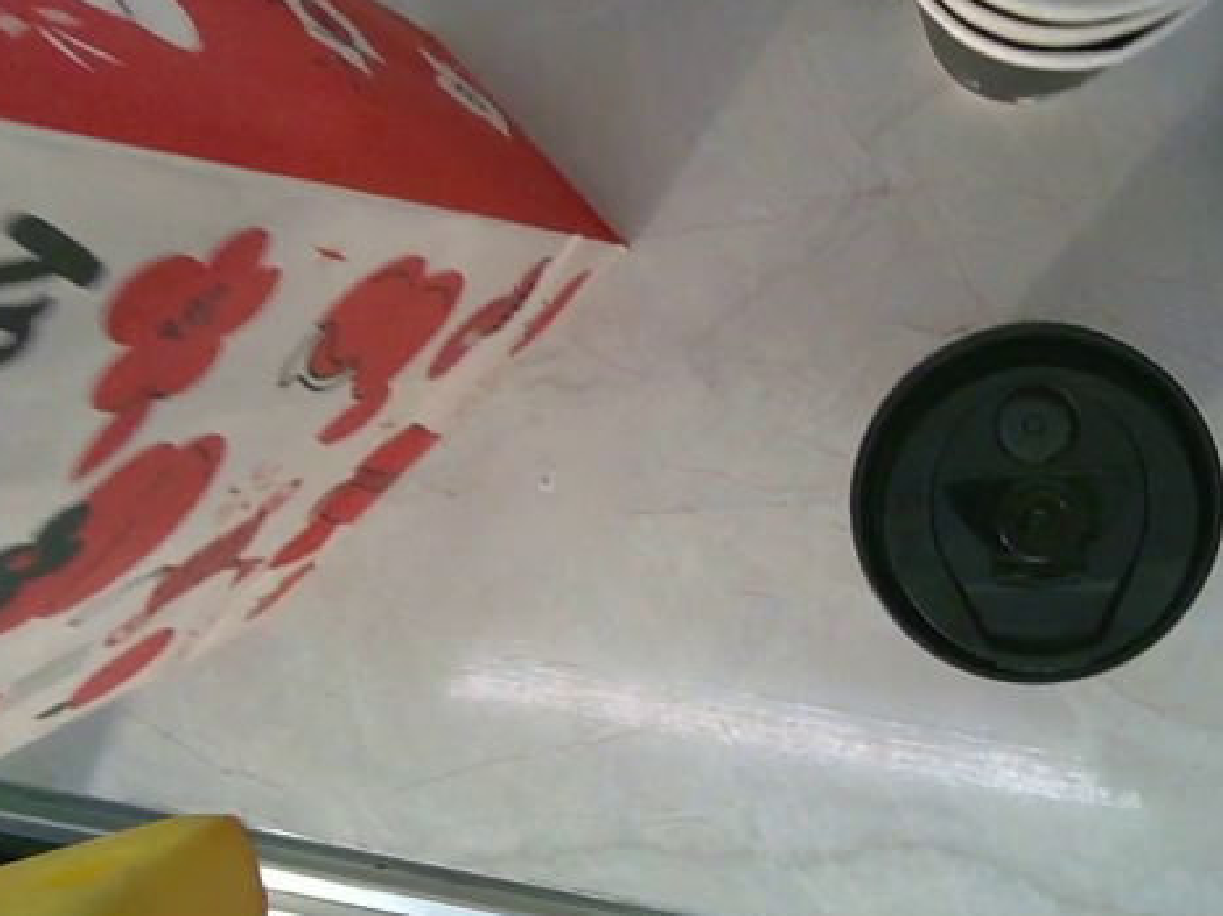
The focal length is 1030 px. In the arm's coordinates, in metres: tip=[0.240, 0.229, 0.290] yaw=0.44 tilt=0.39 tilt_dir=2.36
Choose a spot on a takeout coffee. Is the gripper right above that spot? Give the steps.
Takeout coffee: pixel (1035, 502)
Where the gripper would land: (859, 556)
Gap right in the picture ~ 0.041 m
Gap up in the picture ~ 0.015 m
Picture right, in the arm's axes = (cos(yaw), sin(yaw)) = (cos(0.44), sin(0.44)) = (0.905, 0.426)
Picture up, in the arm's axes = (-sin(yaw), cos(yaw)) = (-0.426, 0.905)
Move = gap right * picture right + gap up * picture up = 0.041 * (0.905, 0.426) + 0.015 * (-0.426, 0.905) = (0.031, 0.031) m
New position = tip + move = (0.240, 0.229) + (0.031, 0.031) = (0.271, 0.260) m
Length of the move = sqrt(0.031**2 + 0.031**2) = 0.044 m
Lined up (within 0.02 m)? 0.044 >= 0.02, so no
